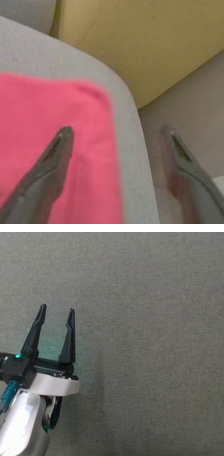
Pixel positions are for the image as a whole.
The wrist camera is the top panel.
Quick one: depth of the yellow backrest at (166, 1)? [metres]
0.358 m
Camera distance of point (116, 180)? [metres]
0.266 m
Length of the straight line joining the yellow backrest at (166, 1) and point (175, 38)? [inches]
3.2 in
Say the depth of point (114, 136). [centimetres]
30.6 cm
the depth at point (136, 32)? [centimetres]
40.6 cm
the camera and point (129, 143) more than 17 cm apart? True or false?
True
